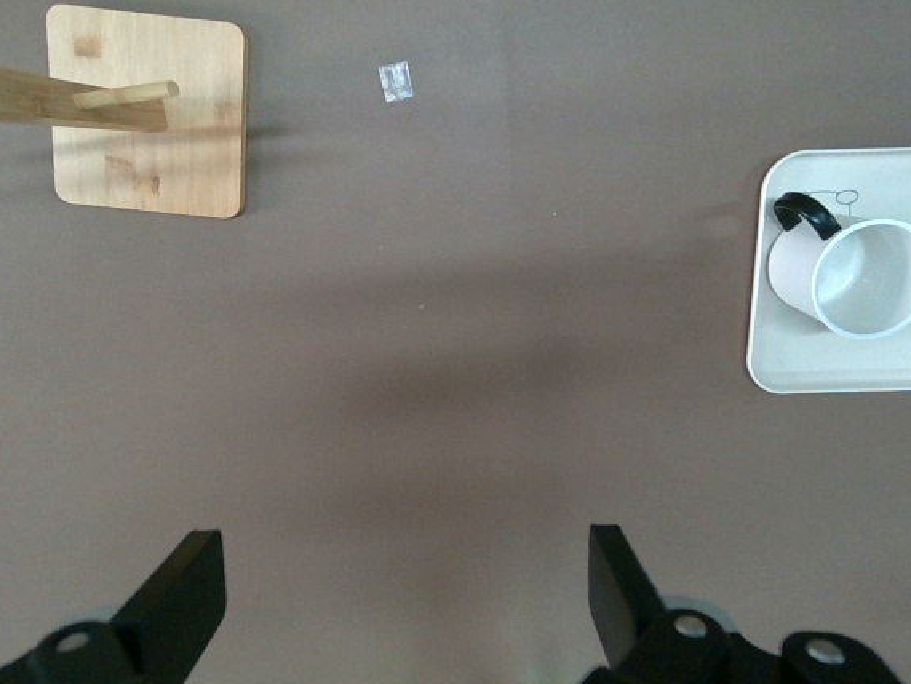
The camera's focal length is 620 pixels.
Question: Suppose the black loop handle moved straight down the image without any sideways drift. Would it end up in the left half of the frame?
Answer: no

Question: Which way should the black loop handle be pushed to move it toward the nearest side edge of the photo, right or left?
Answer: right

